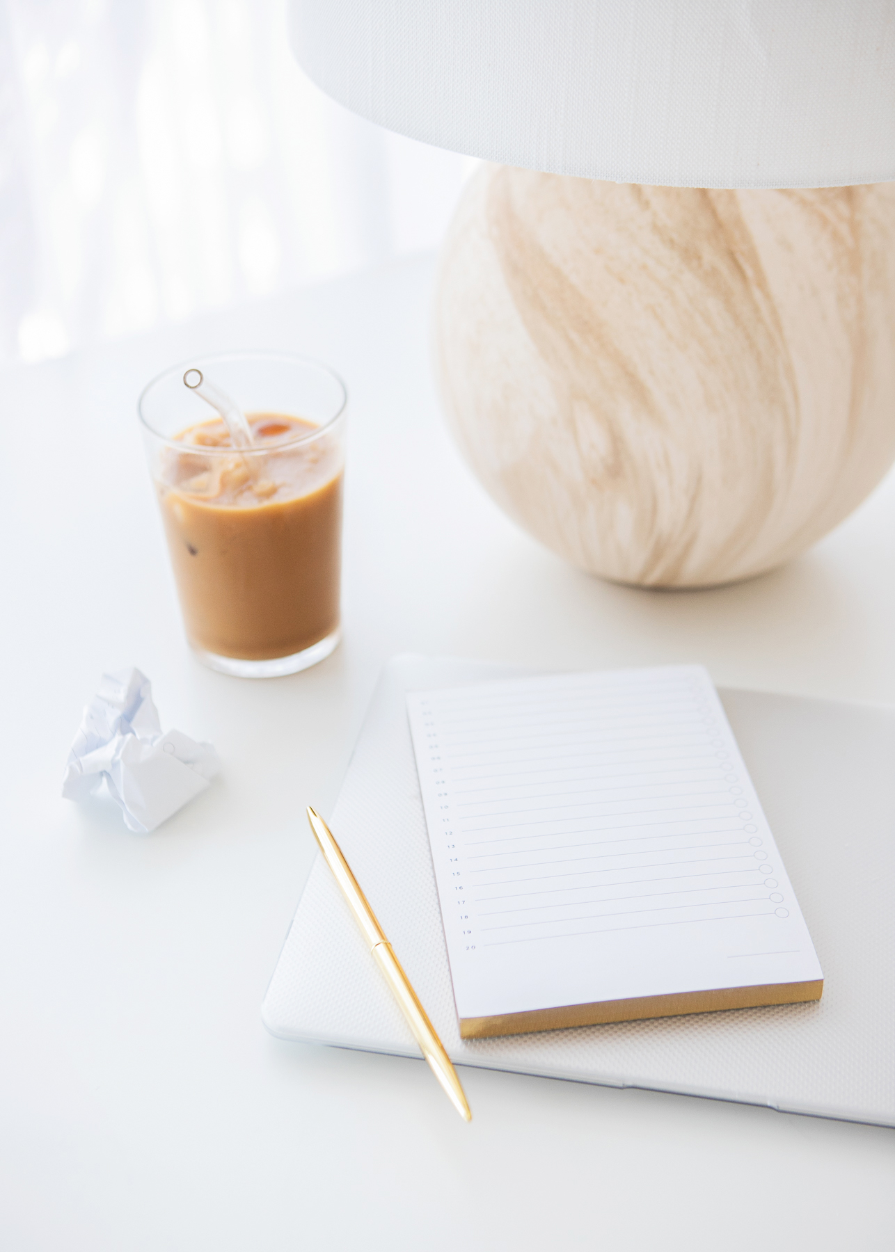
<question>Can I get the width of the notepad, in centimeters? Number only.</question>
<answer>12.5</answer>
<question>What's the overall length of the clear glass tumbler, in centimeters? Number only.</question>
<answer>11.1</answer>
<question>How wide must the gripper open to fit around the crumpled paper ball, in centimeters? Number only.</question>
<answer>4.5</answer>
